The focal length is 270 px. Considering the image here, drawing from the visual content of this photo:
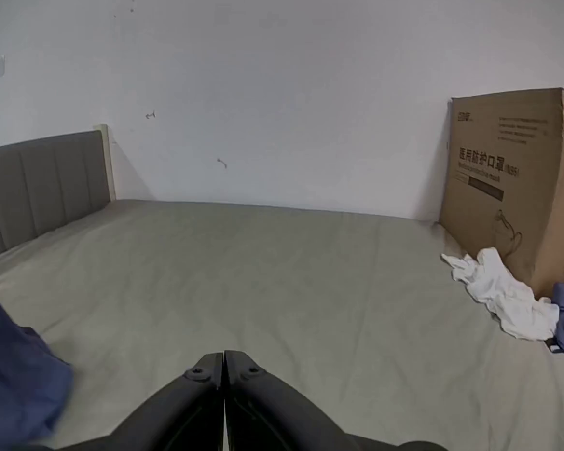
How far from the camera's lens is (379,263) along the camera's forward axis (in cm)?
67.8

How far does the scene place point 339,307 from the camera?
0.500 meters

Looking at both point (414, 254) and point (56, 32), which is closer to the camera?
point (414, 254)

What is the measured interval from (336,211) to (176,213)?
0.622 meters

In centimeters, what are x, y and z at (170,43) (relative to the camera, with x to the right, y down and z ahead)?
(-43.9, -79.9, 94.8)

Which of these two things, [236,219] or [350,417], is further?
[236,219]

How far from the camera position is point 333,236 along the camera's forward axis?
835mm

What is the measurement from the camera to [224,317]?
17.76 inches

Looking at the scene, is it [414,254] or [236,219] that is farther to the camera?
[236,219]

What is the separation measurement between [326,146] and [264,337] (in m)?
0.818

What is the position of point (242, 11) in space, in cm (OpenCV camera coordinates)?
(-11.2, -85.9, 88.3)

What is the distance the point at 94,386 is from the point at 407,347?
479 millimetres

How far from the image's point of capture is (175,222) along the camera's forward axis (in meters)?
0.887

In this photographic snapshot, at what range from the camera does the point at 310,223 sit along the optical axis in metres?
0.942

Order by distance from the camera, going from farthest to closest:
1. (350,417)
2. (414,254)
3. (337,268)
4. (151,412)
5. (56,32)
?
(56,32), (414,254), (337,268), (350,417), (151,412)

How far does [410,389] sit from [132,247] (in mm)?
722

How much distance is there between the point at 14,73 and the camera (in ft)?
3.337

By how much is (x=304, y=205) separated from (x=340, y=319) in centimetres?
70.6

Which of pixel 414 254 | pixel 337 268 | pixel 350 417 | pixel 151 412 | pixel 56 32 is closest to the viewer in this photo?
pixel 151 412

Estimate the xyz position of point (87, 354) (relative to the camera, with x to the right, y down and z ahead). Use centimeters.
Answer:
(-29.0, 20.0, 31.5)

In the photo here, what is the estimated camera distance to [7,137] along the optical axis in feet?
3.897

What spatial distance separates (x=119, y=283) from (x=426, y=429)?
24.08 inches

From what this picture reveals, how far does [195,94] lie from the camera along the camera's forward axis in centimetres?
102.4
